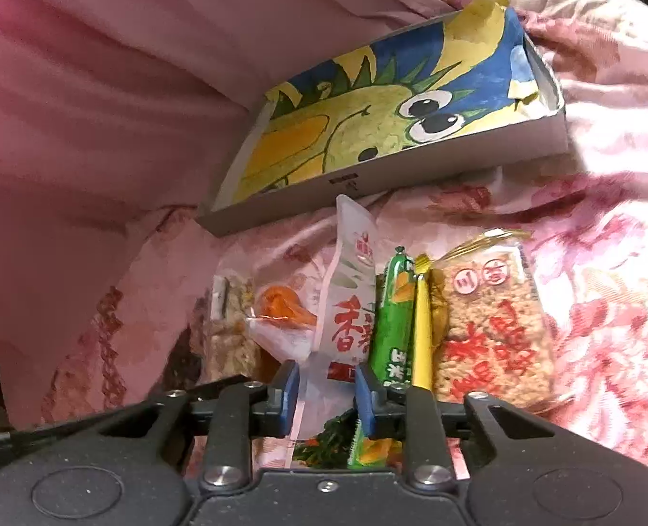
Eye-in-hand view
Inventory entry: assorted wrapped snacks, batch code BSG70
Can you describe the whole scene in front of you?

Several packaged snacks lie side by side on pink floral fabric, in front of my open gripper. Behind them is a shallow grey-white box holding a colourful picture of a green and yellow creature with big eyes. More pink fabric rises on the left.

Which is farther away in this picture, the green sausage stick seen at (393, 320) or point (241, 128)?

point (241, 128)

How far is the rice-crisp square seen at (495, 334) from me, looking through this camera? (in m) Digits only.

0.172

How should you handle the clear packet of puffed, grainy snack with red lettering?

I should hold it gently, since squeezing hard could crush the snack or tear the thin wrapper.

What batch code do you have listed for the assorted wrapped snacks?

The batch code listed is BSG70.

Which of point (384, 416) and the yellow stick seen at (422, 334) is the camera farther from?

yellow stick seen at (422, 334)

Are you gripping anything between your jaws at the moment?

No, my jaws are open and don't appear to be gripping anything.

